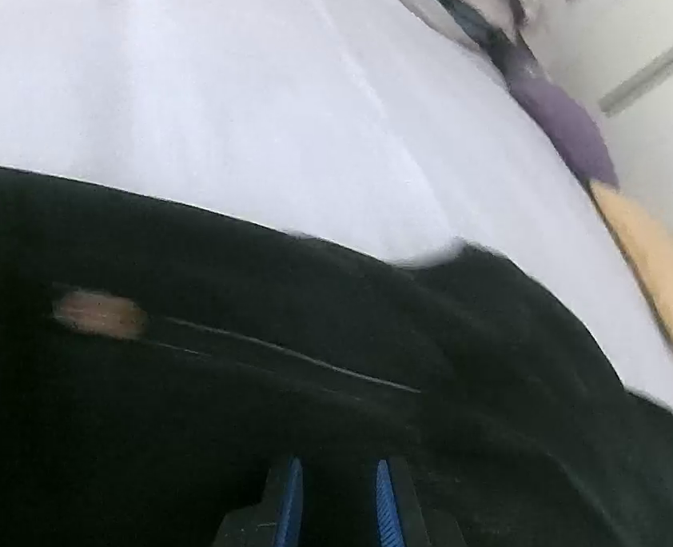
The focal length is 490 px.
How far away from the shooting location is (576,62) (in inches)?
95.98

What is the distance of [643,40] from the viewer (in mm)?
2146

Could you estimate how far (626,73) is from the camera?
2.246 metres

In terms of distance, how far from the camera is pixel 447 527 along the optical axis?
83mm

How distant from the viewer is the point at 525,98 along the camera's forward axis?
1.109m

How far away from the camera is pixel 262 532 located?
0.257ft

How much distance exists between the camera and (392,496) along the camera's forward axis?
0.306 feet

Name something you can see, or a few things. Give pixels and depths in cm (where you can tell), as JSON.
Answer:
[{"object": "purple cushion", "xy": [568, 126], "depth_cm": 111.0}, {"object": "small tan label", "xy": [101, 316]}, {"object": "white bed", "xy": [129, 70]}, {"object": "yellow cushion", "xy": [664, 270]}]
